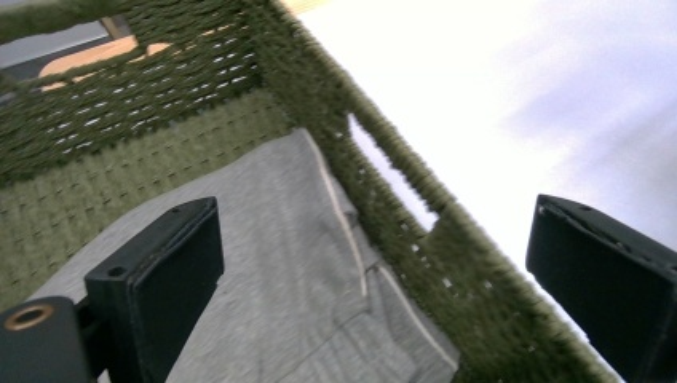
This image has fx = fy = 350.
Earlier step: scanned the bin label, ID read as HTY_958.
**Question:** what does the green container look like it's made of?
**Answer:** It looks like it's woven from a green, cord-like or wicker-like material.

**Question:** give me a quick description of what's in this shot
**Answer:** A gripper with two black jaws is over a green woven basket with grey fabric inside, next to a bright white surface.

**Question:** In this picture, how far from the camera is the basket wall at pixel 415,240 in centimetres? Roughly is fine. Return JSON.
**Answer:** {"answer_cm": 18}

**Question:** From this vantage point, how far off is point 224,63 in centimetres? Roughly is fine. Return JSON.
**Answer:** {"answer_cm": 29}

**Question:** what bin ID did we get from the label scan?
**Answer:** The bin label scan read HTY_958.

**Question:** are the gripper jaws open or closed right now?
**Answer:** The jaws are open, with a wide gap between them.

